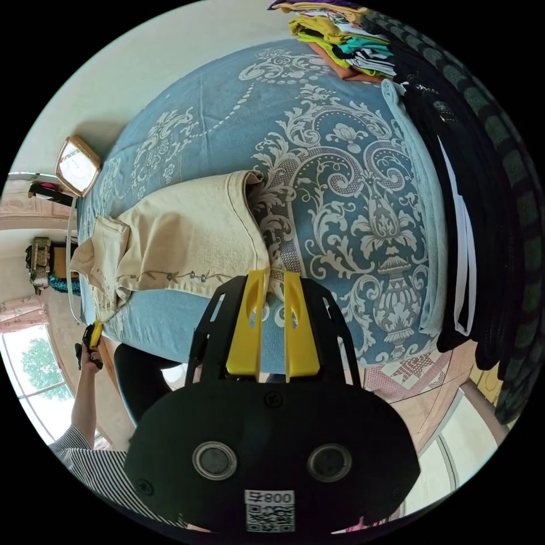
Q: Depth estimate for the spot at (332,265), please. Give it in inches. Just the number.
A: 7.5
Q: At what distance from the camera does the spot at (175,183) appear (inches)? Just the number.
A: 10.0
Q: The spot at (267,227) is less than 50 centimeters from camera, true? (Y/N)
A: Y
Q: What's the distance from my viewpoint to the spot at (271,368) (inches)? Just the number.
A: 8.6
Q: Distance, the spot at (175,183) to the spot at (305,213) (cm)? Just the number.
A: 27.4
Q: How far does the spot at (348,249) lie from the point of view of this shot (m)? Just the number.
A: 0.185
